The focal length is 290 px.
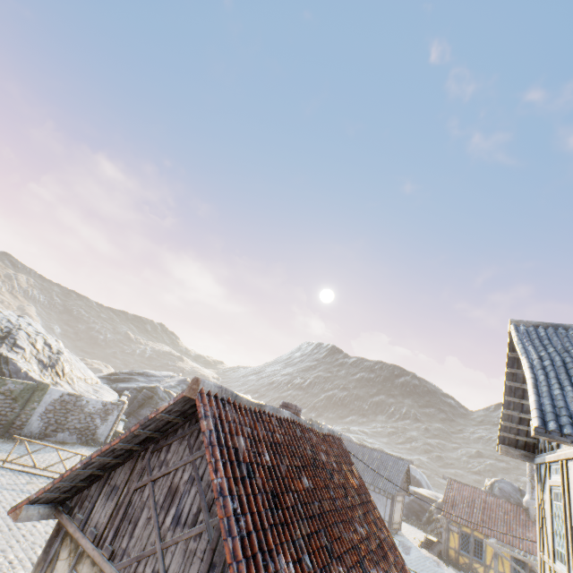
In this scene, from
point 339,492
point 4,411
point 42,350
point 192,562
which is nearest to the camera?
point 192,562

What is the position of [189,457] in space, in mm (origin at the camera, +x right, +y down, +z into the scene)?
(-1628, 2873, 4801)

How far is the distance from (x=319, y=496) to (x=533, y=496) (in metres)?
28.5

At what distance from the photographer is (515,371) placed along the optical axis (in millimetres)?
7719

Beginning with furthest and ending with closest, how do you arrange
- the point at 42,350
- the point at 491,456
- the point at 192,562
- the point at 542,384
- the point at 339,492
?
the point at 491,456
the point at 42,350
the point at 339,492
the point at 542,384
the point at 192,562

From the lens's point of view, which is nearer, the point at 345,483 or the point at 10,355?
the point at 345,483

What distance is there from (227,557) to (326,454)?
5284 millimetres

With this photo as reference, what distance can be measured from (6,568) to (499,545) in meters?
27.3

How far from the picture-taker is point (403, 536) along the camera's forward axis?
2569 cm

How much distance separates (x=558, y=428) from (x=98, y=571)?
7.83 m

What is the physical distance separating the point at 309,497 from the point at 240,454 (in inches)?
85.1

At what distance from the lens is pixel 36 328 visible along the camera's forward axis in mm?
28469

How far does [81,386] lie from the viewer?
27.1 metres

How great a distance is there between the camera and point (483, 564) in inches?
852

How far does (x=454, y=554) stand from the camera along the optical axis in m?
22.8

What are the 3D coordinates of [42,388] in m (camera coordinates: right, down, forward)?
(-15.34, 6.39, 18.02)

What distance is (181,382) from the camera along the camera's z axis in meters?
40.2

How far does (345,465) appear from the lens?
28.9ft

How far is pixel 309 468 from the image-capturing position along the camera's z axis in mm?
6312

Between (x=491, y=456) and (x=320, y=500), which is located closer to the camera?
(x=320, y=500)

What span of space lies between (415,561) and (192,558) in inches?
977

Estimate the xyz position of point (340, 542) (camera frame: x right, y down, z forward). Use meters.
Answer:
(1.05, 4.95, 5.55)

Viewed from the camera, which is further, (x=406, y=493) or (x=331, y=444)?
(x=406, y=493)
